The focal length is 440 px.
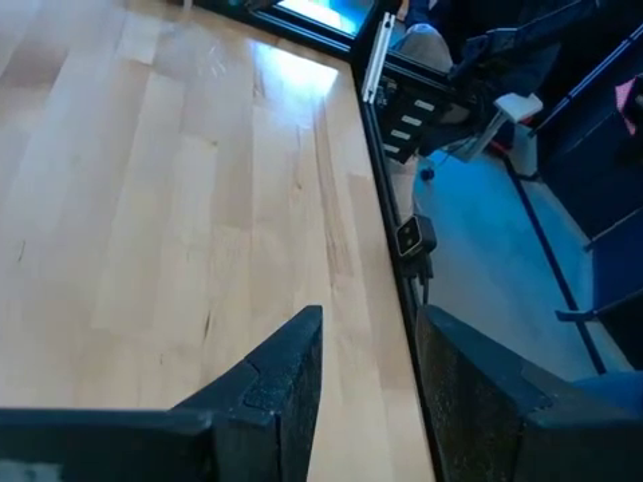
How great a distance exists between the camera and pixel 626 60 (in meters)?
2.570

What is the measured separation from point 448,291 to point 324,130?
4.293 feet

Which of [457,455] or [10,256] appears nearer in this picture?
[457,455]

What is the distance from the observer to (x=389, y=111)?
915 mm

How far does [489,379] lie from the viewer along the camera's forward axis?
0.219ft

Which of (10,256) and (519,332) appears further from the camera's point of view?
(519,332)

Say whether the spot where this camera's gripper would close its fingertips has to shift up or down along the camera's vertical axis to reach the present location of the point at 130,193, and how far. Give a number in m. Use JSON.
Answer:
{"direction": "up", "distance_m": 0.070}

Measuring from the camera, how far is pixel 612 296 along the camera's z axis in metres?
2.120

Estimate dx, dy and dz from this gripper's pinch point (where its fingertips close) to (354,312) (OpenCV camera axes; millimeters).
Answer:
(26, 62, 390)

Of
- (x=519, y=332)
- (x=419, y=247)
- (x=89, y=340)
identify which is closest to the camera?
(x=89, y=340)

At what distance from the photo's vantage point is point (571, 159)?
8.714 feet

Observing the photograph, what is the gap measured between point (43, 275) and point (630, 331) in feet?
7.752

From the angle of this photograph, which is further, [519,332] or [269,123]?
[519,332]

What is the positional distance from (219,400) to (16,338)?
36.5 centimetres

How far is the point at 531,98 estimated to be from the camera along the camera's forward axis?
144.8 cm

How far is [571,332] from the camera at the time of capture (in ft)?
6.647

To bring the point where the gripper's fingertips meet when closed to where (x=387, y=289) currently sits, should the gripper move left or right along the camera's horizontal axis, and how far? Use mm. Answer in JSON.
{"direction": "right", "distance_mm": 71}

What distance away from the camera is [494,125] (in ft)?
5.525

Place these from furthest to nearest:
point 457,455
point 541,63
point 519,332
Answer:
point 519,332 → point 541,63 → point 457,455

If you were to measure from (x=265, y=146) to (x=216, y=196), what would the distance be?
124 millimetres

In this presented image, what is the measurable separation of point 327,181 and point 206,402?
1.832 ft

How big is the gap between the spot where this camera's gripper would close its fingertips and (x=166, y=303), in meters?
0.342

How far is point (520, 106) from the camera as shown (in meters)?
1.399

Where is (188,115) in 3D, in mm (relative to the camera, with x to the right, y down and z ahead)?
(-171, -161, 561)

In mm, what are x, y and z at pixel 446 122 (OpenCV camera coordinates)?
(460, -435, 1586)

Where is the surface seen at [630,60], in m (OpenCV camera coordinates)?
(1.835, -1.071, 2.532)

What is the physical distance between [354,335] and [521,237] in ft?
6.961
